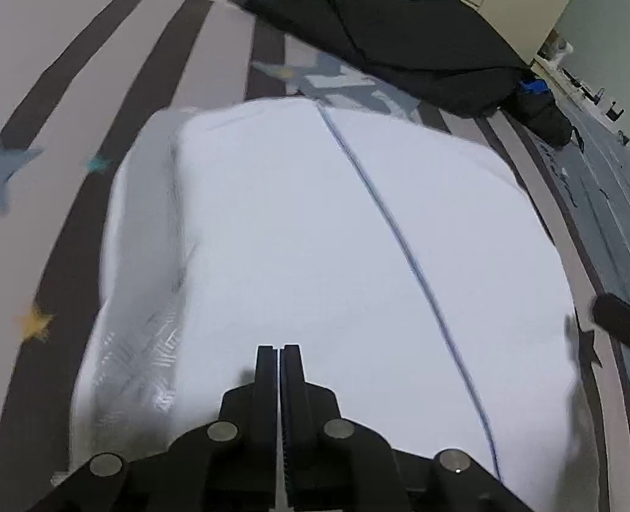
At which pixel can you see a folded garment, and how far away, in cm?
332,254, 19 cm
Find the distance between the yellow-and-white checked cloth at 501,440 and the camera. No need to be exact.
Not visible
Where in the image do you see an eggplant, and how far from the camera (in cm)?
Eggplant not found
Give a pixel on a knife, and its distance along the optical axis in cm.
Not in this picture
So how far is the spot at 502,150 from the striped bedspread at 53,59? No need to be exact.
56 cm
